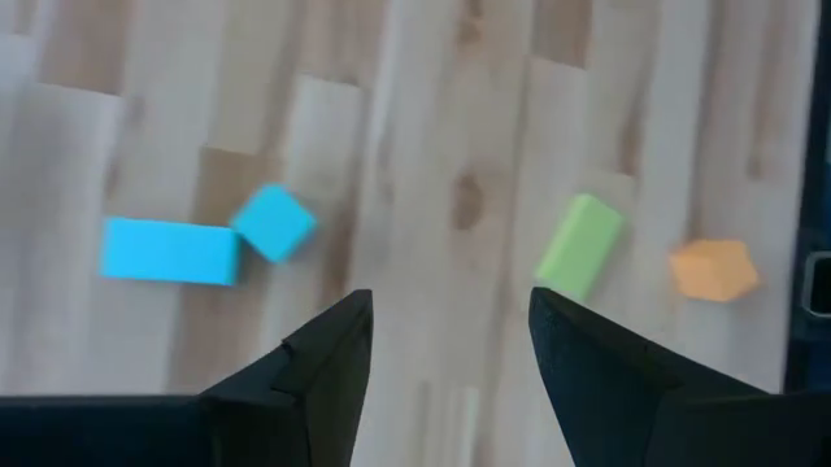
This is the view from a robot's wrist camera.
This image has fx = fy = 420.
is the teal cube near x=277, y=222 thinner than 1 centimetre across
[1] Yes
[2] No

[2]

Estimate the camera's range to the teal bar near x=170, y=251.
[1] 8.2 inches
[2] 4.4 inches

[1]

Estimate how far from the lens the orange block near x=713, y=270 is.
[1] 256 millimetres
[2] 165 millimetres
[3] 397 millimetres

[1]

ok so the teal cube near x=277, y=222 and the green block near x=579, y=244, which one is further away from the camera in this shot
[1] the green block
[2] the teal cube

[1]

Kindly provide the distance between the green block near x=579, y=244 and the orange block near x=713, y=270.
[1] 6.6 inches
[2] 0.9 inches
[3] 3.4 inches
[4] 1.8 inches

[3]

